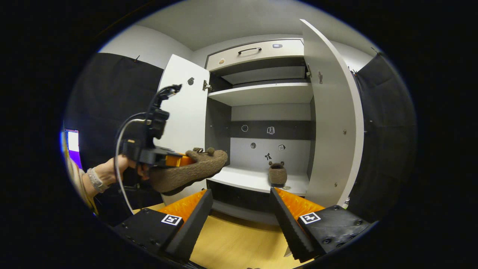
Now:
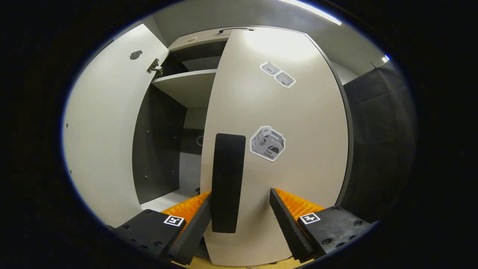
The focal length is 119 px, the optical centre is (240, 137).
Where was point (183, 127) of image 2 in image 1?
[231, 120]
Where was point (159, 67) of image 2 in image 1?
[208, 85]
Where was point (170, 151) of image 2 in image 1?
[224, 137]
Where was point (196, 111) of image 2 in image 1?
[238, 108]
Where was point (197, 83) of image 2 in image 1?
[238, 94]
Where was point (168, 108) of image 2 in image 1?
[220, 110]
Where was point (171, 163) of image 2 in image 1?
[225, 145]
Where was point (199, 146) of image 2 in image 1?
[244, 132]
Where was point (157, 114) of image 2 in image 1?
[214, 114]
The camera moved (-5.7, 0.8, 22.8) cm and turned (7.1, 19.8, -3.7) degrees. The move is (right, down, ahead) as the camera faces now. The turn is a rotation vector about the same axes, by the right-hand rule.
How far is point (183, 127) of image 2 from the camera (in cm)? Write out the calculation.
Match in image 1: (231, 120)
Lens distortion: small
Without the rotation = (231, 120) rotated by (-7.1, -19.8, 3.7) degrees = (188, 132)
Disparity in x = 188 - 183 = 5 px, too small to triangulate
Estimated depth ≈ 52.1 cm
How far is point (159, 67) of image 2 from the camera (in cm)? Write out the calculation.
Match in image 1: (208, 85)
Lens distortion: too large to triangulate
Estimated depth ≈ 24.4 cm
